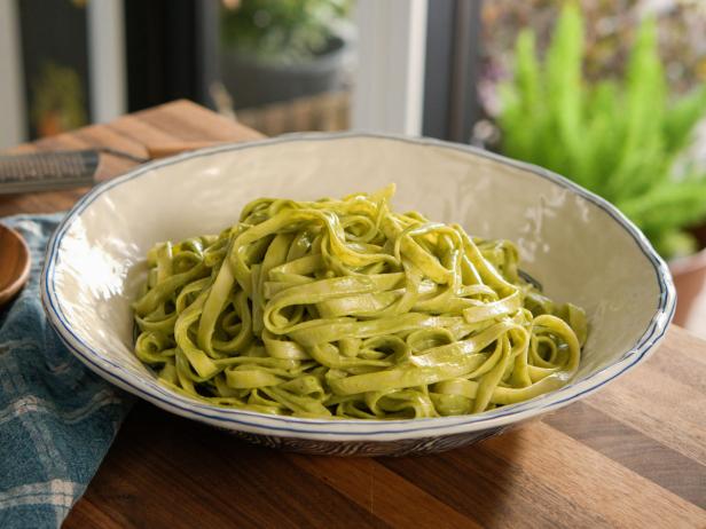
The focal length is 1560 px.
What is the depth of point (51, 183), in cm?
89.2
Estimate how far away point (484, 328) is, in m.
0.68
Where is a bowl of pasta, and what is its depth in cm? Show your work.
Pixel: (353, 293)
Endpoints: (46, 279), (674, 302)
Size in the image = √((674 - 46)² + (302 - 279)²) = 628 px
True size ≈ 28.0 cm
Distance = focal length × true size / size in the image = 1560 × 28.0 / 628 = 69.6 cm
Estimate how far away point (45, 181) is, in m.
0.89
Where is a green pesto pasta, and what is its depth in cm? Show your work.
Pixel: (350, 316)
Endpoints: (136, 302), (583, 330)
Size in the image = √((583 - 136)² + (330 - 302)²) = 448 px
True size ≈ 19.4 cm
Distance = focal length × true size / size in the image = 1560 × 19.4 / 448 = 67.6 cm
